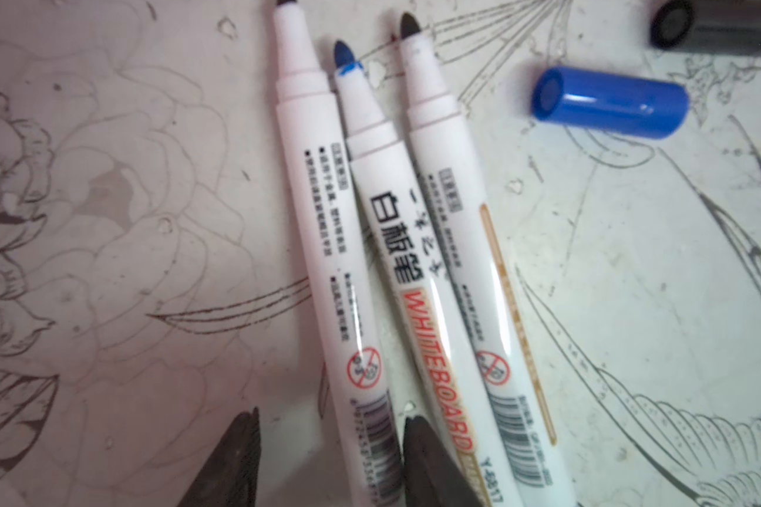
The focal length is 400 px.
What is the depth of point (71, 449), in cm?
9.2
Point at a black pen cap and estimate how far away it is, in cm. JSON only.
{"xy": [699, 24], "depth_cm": 9.9}
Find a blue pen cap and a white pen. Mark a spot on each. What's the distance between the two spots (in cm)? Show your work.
Blue pen cap: pixel (577, 97), depth ≈ 9.4 cm
White pen: pixel (444, 146), depth ≈ 9.0 cm
Offset in the image plane ≈ 3.5 cm
Depth offset = 9.4 - 9.0 = 0.4 cm
Distance = √(offset in the image plane² + depth offset²) = √(3.5² + 0.4²) = 3.5 cm
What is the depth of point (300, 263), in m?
0.098
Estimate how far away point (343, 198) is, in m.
0.088
